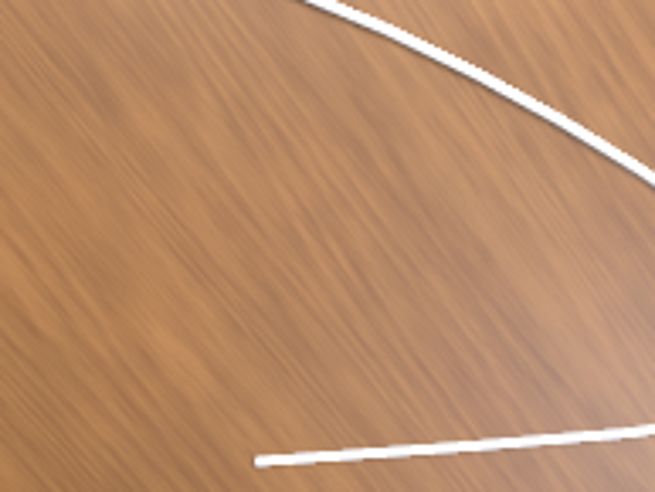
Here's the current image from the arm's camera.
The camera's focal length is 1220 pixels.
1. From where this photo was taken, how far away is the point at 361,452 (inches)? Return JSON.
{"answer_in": 16.4}
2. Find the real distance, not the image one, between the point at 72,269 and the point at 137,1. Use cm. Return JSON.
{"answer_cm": 8.5}
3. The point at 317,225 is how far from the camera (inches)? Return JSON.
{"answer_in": 15.7}
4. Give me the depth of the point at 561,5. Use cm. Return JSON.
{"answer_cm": 39.9}
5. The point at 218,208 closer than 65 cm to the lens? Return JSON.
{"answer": true}
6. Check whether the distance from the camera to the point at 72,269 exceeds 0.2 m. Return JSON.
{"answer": true}
